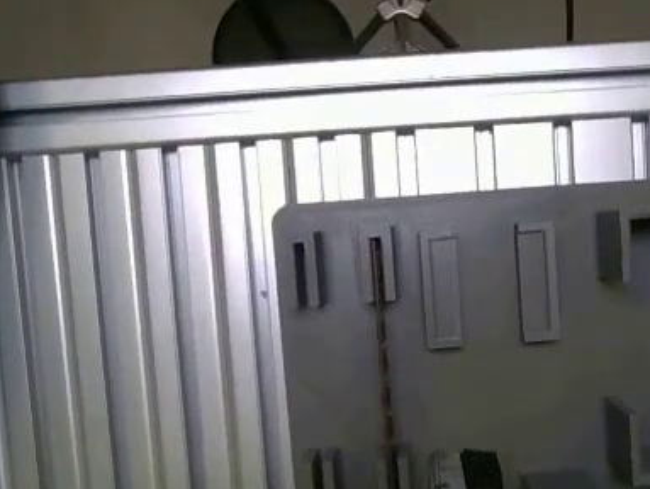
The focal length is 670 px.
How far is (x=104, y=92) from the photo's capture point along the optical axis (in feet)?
1.167

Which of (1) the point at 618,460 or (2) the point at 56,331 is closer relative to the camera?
(1) the point at 618,460

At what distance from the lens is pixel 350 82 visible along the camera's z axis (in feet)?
1.120

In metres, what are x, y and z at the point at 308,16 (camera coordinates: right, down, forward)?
(-0.024, -0.364, 1.110)

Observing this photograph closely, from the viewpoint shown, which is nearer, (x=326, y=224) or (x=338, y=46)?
(x=326, y=224)

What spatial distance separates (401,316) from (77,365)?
17.0 centimetres

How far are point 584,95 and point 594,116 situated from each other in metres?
0.011

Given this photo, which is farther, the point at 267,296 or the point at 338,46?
the point at 338,46

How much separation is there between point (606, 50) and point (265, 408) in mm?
251

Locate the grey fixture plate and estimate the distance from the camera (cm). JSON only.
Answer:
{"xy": [542, 389], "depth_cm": 32.2}

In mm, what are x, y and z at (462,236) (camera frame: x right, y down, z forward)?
(67, -4, 325)

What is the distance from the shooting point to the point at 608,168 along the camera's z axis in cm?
32.6

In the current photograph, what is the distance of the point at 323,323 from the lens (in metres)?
0.335

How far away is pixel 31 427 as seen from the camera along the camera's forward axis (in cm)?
36.1

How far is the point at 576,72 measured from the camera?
32.8 cm

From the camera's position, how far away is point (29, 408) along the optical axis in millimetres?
361

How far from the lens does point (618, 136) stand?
1.068 feet

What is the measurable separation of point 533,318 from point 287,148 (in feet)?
0.490
